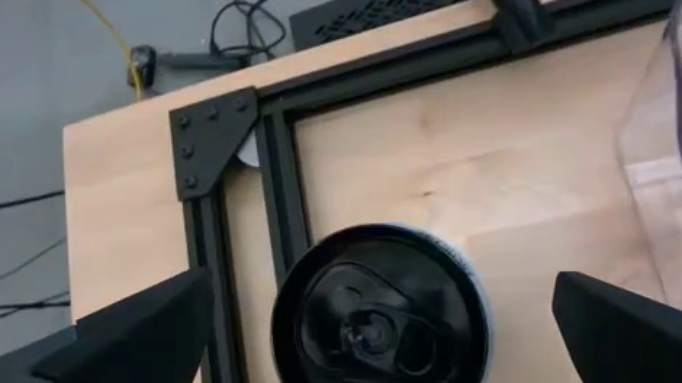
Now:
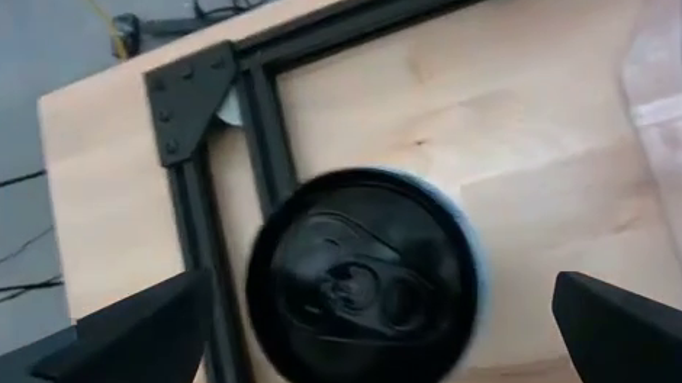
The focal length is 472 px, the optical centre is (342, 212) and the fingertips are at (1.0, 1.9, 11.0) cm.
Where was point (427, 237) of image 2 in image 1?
[439, 288]
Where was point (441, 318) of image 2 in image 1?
[452, 364]
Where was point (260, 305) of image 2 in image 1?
[283, 346]
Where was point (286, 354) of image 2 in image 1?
out of view
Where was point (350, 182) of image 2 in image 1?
[371, 236]
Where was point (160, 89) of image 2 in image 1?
[184, 127]
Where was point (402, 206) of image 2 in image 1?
[418, 260]
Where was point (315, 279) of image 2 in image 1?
[336, 323]
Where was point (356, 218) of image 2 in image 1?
[374, 268]
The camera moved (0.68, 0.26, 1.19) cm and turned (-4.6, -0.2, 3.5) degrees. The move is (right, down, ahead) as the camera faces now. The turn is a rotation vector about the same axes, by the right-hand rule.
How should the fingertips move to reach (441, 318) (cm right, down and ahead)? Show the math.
Match in image 1: (452, 364)
Lens distortion: small
With the camera's turn undone = (452, 364) rotated by (4.6, 0.2, -3.5) degrees = (459, 316)
Shift in x = 459 - 441 = 18 px
Pixels from centre = 459 - 342 = 117 px
Depth = (focal length * move right - pixels from centre * move ahead) / shift = (472 * 0.68 - 117 * 1.19) / 18 = (320.96 - 139.23) / 18 = 181.73 / 18 = 10.1 cm
Right of the camera = (x - centre x) * depth / focal length = (441 - 342) * 10.1 / 472 = 2.1 cm
Down from the camera = (y - centre y) * depth / focal length = (318 - 212) * 10.1 / 472 = 2.3 cm
Offset = (right, down, depth) - fingertips = (2.1, 2.3, 10.1) - (1.0, 1.9, 11.0) = (1.1, 0.4, -0.9) cm
Would closing now pinch that exact spot? yes
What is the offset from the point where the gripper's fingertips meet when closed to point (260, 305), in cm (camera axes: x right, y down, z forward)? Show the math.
Match in image 1: (283, 346)
Lens distortion: small
With the camera's turn undone = (283, 346) rotated by (4.6, 0.2, -3.5) degrees = (293, 309)
Shift in x = 293 - 260 = 33 px
Pixels from centre = 293 - 342 = -49 px
Depth = (focal length * move right - pixels from centre * move ahead) / shift = (472 * 0.68 - (-49) * 1.19) / 33 = (320.96 - (-58.31)) / 33 = 379.27 / 33 = 11.5 cm
Right of the camera = (x - centre x) * depth / focal length = (260 - 342) * 11.5 / 472 = -2.0 cm
Down from the camera = (y - centre y) * depth / focal length = (305 - 212) * 11.5 / 472 = 2.3 cm
Offset = (right, down, depth) - fingertips = (-2.0, 2.3, 11.5) - (1.0, 1.9, 11.0) = (-3.0, 0.4, 0.5) cm
Would closing now pinch that exact spot? maybe
